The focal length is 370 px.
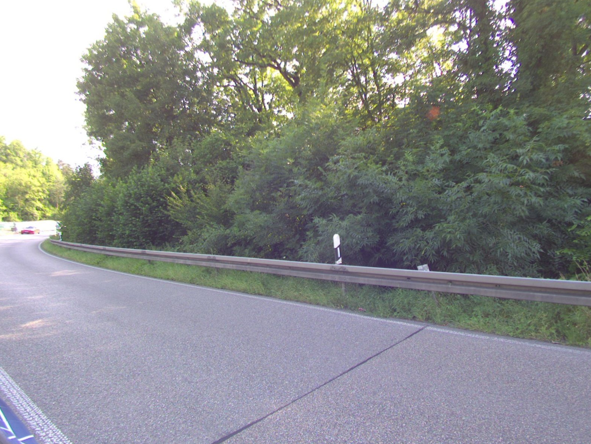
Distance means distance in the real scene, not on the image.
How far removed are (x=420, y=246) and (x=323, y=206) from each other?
10.6 ft

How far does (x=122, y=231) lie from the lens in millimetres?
17441

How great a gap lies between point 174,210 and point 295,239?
750 centimetres

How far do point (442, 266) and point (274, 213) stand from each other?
536 cm

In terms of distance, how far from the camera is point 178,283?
9897 millimetres

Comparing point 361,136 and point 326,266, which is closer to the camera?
point 326,266

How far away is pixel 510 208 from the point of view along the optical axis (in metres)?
6.51

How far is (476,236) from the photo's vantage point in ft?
21.7

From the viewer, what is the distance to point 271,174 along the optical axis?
38.6 feet

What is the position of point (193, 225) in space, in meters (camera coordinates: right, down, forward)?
(-4.28, 0.13, 15.52)

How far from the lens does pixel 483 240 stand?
21.8 feet

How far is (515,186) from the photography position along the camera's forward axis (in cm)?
604

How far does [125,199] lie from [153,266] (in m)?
6.46

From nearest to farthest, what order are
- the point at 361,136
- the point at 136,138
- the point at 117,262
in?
the point at 361,136
the point at 117,262
the point at 136,138

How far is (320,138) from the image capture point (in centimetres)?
1073

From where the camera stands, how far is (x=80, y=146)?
146 ft

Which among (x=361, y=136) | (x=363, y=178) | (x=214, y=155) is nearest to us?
(x=363, y=178)

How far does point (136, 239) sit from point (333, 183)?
11.7 metres

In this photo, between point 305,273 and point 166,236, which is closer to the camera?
point 305,273

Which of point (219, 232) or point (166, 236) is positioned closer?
point (219, 232)

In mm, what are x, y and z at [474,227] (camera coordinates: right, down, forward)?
(3034, 90, 6370)

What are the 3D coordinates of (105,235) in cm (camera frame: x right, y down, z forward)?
(-1021, 72, 1994)

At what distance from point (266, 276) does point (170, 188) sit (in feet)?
33.3
